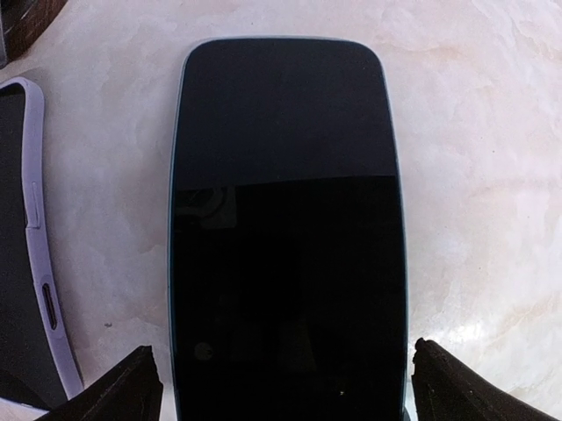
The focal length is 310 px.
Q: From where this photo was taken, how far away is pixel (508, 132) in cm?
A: 11.2 centimeters
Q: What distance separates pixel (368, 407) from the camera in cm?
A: 8.9 centimeters
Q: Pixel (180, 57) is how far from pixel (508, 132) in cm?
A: 14.4 centimeters
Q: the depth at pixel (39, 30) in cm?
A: 9.9 centimeters
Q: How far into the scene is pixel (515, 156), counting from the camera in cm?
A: 11.2 centimeters
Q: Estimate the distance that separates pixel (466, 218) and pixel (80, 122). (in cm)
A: 16.2 centimeters
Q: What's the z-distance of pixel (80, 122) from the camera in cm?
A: 10.4 centimeters
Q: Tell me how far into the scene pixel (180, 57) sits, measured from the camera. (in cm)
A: 10.5 centimeters
